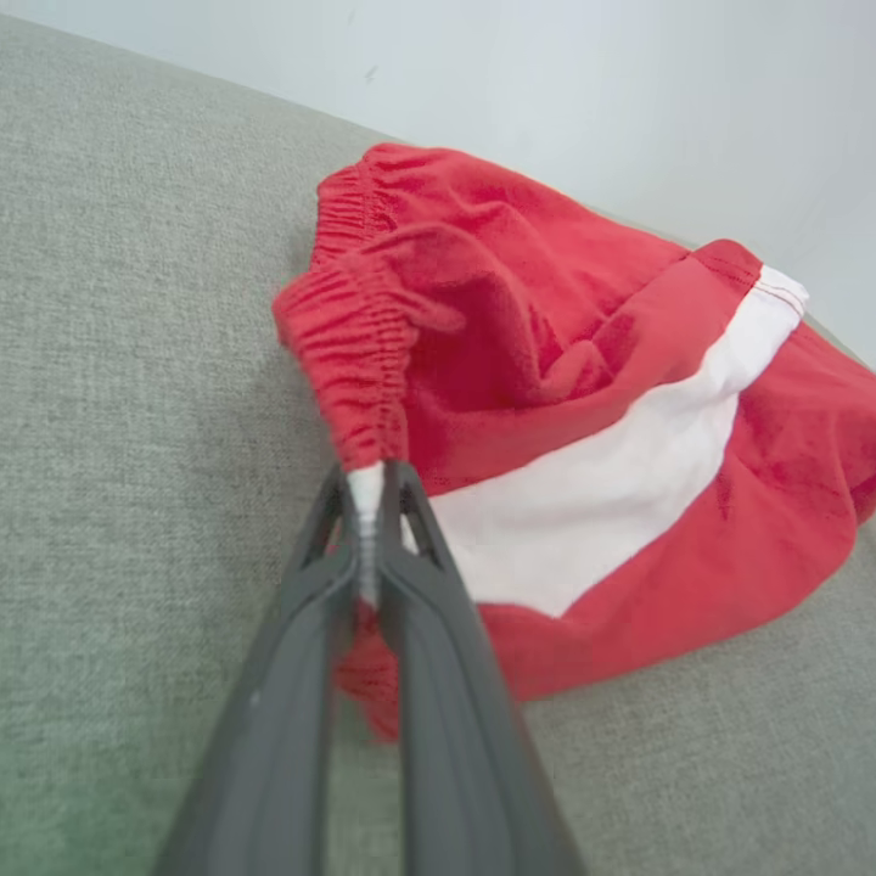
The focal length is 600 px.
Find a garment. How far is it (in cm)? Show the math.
Pixel: (658, 451)
Opposite edges: (408, 147), (763, 622)
Size in pixels = √((763 - 408)² + (622 - 147)²) = 593 px
Physical size ≈ 18.1 cm
Depth = focal length × physical size / size in pixels = 600 × 18.1 / 593 = 18.3 cm
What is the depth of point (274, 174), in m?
0.232
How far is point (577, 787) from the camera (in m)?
0.124
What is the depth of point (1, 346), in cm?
12.9
